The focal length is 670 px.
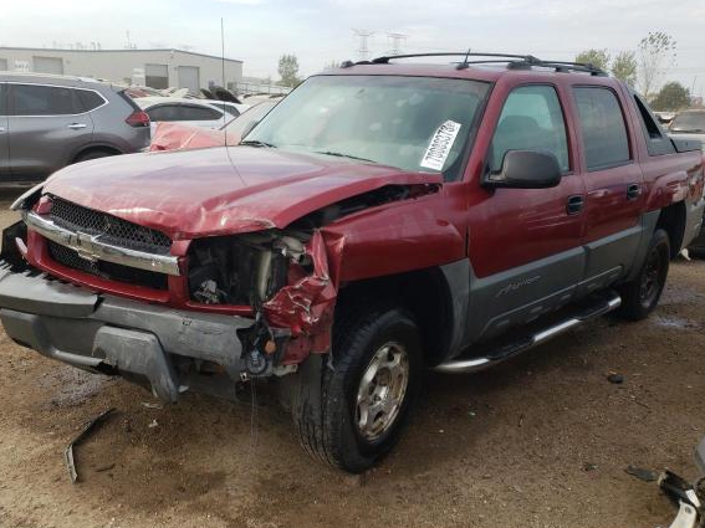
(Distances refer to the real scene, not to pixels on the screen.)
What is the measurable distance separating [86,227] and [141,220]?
17.7 inches

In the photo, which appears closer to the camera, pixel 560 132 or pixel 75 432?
pixel 75 432

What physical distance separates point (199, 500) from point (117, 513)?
1.13 ft

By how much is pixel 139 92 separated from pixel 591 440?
2051 cm

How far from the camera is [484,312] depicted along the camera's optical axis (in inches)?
139

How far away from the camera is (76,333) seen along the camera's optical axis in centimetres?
284

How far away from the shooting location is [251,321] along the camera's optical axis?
2.55 meters

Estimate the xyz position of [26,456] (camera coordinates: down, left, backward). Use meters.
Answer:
(0.93, 1.57, -3.21)

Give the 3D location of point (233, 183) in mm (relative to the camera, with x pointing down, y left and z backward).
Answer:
(-343, 507, -2837)

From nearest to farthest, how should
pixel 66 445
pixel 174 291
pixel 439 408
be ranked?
pixel 174 291, pixel 66 445, pixel 439 408

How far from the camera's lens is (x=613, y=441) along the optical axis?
12.1ft

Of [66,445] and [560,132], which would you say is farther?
[560,132]

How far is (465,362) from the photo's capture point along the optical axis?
11.6ft

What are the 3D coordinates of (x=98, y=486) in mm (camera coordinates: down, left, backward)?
(1006, 1147, -3011)

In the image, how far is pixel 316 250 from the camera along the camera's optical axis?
2.55 meters

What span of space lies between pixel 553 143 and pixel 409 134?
1.02m

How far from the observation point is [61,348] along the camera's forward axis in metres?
2.93

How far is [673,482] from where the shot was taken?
2.99 m

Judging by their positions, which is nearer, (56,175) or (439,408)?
(56,175)

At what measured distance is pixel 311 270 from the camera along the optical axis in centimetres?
261

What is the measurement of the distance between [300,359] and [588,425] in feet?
6.85

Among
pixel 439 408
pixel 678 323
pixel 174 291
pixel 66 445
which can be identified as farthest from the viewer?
pixel 678 323

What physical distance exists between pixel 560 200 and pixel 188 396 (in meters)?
2.45
